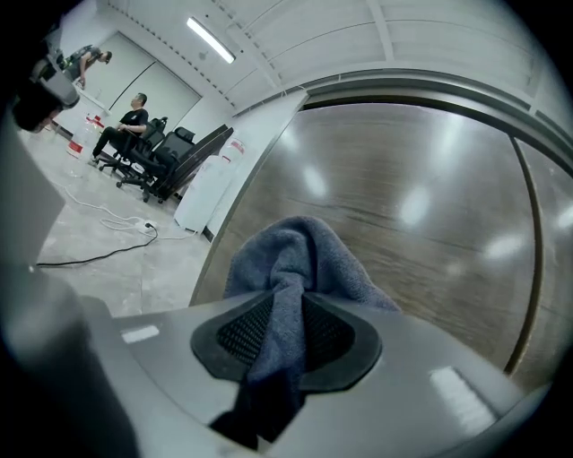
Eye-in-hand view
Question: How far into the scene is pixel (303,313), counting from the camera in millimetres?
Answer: 94

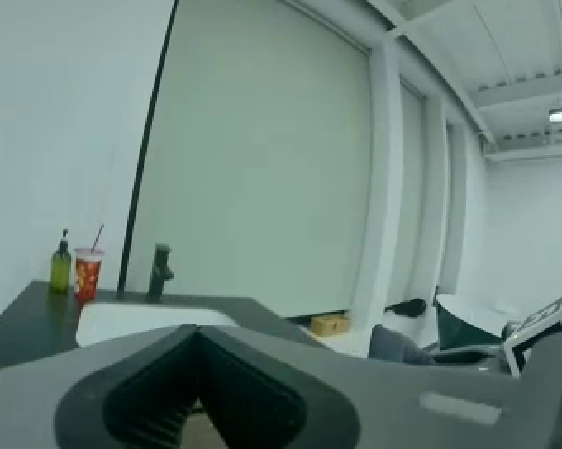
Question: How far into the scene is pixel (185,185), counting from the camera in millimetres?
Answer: 1014

